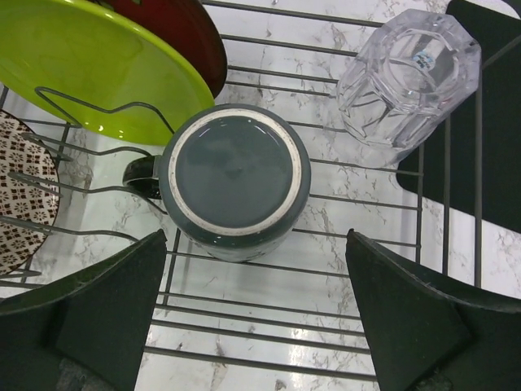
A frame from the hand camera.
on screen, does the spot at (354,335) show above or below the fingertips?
below
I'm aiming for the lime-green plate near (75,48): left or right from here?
left
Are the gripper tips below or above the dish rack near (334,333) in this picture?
above
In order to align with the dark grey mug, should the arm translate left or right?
left
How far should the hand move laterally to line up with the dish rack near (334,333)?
2.5 inches right
